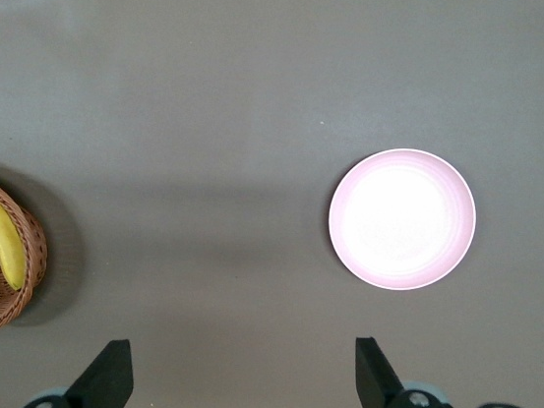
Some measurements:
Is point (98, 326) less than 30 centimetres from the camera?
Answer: no
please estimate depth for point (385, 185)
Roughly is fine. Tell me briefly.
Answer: Estimated at 54 centimetres.
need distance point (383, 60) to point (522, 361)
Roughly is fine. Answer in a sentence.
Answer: That's roughly 48 centimetres.
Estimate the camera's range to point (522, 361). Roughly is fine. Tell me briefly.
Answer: Roughly 55 centimetres from the viewpoint.
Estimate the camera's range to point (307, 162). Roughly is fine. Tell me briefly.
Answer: Around 55 centimetres.
